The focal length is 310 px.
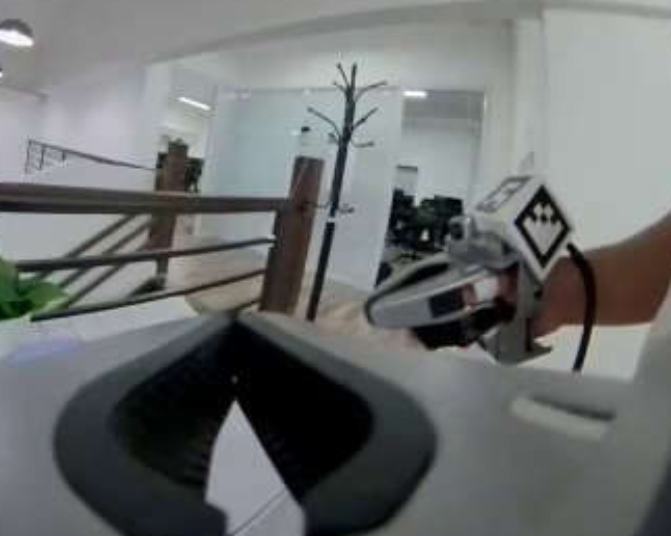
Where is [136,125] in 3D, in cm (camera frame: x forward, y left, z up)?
(276.8, 221.4, 154.1)

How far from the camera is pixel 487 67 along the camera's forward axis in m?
2.93

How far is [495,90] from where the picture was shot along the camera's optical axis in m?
2.97

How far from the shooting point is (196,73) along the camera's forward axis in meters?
3.39

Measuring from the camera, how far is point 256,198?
1415 mm

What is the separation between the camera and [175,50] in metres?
2.07

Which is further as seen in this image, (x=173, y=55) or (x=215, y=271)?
(x=215, y=271)

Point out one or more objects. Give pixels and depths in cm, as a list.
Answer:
- coat stand (343,158): 145.4 cm

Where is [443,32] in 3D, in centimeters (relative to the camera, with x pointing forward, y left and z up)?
(294.2, -140.4, 245.3)

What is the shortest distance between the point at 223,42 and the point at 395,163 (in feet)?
7.54

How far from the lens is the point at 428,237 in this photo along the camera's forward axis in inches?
210.28

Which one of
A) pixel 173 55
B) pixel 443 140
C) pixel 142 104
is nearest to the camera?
pixel 173 55

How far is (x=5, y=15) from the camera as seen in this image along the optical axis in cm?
189.7

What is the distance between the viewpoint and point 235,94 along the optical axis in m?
4.06

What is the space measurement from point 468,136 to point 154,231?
571.2 cm

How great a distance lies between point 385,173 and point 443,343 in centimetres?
343.0

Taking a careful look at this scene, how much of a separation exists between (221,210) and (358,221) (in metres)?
2.67

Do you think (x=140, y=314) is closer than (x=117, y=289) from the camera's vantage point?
Yes
